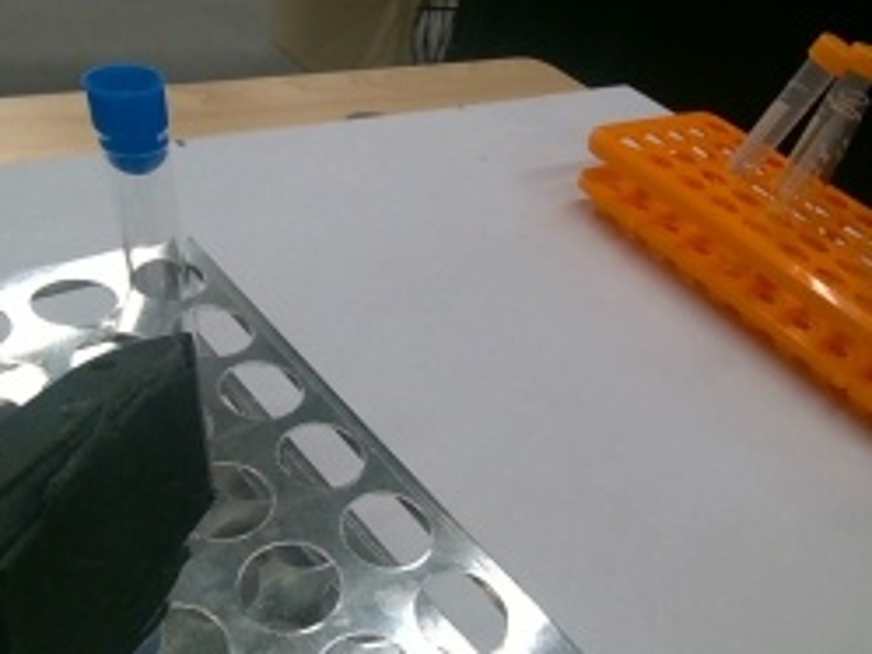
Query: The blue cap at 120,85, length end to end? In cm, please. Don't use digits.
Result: two centimetres
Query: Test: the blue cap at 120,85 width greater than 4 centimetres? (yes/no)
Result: no
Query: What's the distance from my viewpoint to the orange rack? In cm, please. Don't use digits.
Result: thirty-six centimetres
